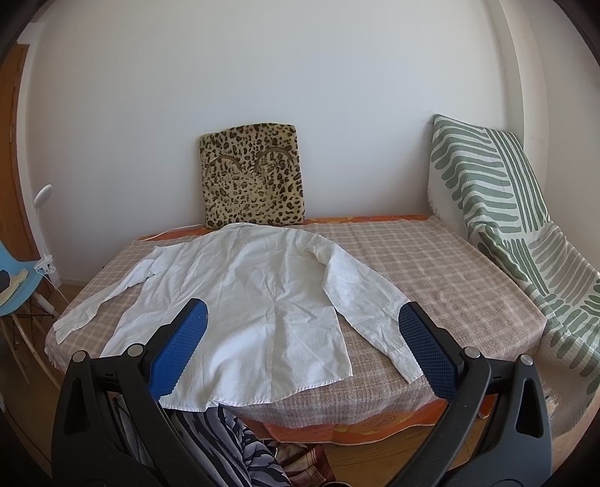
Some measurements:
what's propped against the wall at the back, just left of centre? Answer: a leopard-print cushion
If you stretched a string from the surface at (397, 209) straight to the white long-sleeved shirt at (255, 300), how long would it be? Answer: 28.9 inches
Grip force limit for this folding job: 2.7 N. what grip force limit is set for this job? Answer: The grip force limit is 2.7 N.
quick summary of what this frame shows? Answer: A white shirt lies spread out on a plaid-covered bed against a pale wall, with a leopard-print cushion behind it, a draped chair on the right and gripper fingers in the foreground.
I'm trying to tell which is farther from the camera, the surface at (211, 199) or the white long-sleeved shirt at (255, 300). Answer: The surface at (211, 199)
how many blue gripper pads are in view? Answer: two
